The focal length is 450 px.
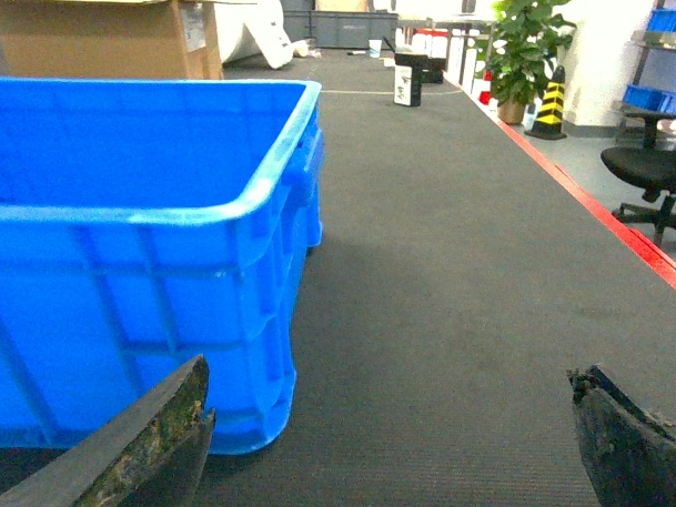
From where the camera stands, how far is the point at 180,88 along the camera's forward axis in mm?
461

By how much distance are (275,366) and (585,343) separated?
0.857 ft

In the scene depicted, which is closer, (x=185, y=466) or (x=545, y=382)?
(x=185, y=466)

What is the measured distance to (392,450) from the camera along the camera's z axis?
0.278 m

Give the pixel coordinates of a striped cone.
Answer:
(551, 103)

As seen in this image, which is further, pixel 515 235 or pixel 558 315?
pixel 515 235

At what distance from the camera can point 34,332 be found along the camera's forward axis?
228mm

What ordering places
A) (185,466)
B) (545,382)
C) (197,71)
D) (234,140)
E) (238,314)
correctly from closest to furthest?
(185,466), (238,314), (545,382), (234,140), (197,71)

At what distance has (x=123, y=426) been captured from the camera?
0.074 m

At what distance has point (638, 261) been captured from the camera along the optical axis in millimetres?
490

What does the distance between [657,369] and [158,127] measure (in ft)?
1.697

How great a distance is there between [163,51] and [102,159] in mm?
674

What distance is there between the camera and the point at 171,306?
8.57 inches

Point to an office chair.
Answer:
[653, 181]

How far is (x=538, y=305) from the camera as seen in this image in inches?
16.19

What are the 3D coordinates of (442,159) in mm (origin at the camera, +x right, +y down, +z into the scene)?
(193, -174, 822)

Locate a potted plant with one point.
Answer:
[531,48]

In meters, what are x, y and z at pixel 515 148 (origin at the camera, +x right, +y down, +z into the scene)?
(0.358, -0.213, 0.892)

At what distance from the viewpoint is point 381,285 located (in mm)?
441

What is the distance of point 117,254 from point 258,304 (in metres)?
0.075
